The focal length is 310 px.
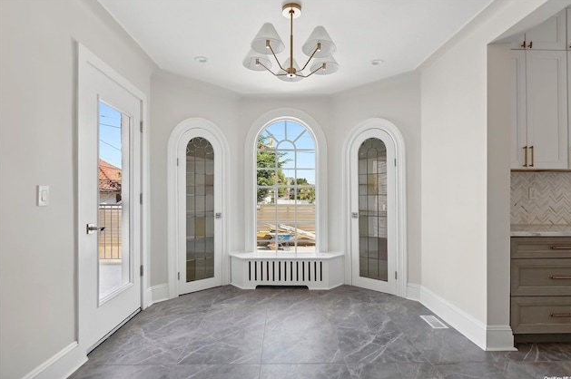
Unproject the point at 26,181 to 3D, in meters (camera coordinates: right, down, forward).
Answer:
(-1.40, -0.04, 1.70)

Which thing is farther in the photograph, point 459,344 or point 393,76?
point 393,76

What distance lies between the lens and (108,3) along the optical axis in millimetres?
2174

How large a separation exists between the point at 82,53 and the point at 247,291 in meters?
2.82

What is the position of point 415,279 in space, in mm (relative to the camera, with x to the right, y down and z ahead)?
(1435, 999, 3472)

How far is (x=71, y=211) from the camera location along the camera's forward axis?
6.81 feet

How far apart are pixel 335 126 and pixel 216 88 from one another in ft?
5.21

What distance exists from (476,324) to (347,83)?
2.75 m

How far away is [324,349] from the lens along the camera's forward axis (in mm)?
2351

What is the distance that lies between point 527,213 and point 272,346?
253 centimetres

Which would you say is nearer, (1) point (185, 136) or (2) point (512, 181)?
(2) point (512, 181)

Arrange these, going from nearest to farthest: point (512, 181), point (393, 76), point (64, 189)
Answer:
1. point (64, 189)
2. point (512, 181)
3. point (393, 76)

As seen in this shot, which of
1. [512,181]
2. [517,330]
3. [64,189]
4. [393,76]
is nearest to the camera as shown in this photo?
[64,189]

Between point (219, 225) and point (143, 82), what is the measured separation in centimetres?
181

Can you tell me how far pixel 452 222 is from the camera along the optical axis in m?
2.82

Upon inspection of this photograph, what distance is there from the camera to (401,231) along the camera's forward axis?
3531 mm

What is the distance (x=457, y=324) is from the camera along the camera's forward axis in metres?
2.70

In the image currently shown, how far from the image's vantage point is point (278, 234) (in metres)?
4.15

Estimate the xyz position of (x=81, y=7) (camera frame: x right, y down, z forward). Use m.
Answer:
(-1.40, -1.25, 2.15)

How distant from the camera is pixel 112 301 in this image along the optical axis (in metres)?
2.57

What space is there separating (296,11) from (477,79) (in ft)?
4.99

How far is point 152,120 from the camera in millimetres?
3437
